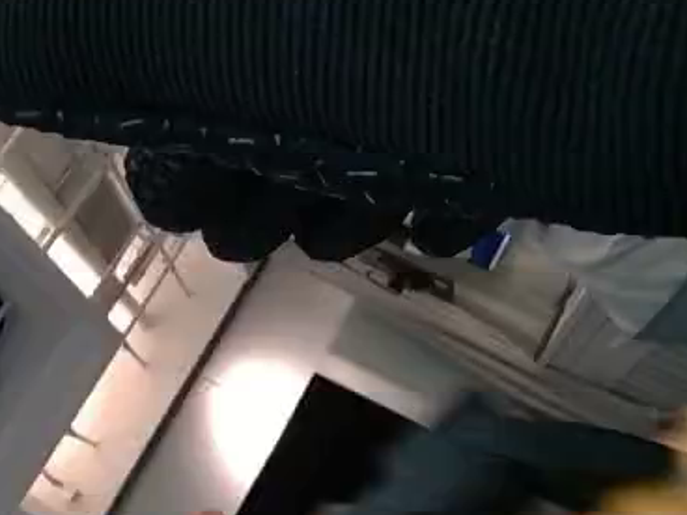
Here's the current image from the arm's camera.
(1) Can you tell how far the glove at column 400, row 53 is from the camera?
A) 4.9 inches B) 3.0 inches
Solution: B
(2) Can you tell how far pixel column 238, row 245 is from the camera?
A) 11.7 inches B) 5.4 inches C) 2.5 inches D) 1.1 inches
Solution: B
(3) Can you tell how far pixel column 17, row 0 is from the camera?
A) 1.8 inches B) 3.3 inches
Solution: B
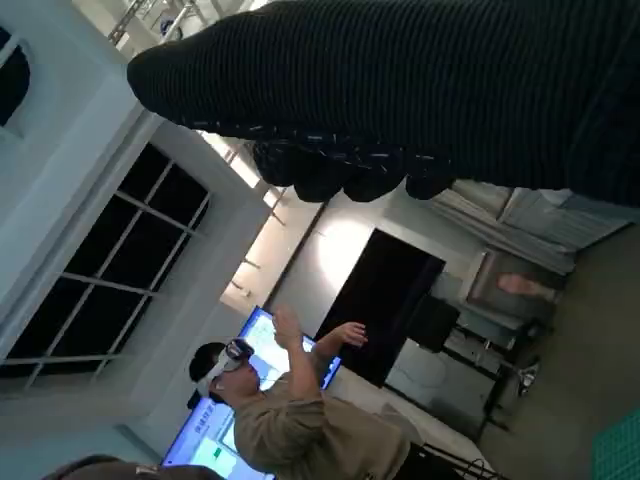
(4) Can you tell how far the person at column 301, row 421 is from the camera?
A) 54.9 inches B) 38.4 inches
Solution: B
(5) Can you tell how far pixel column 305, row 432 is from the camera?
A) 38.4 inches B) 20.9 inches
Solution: A
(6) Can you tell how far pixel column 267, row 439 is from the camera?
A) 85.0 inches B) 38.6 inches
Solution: B
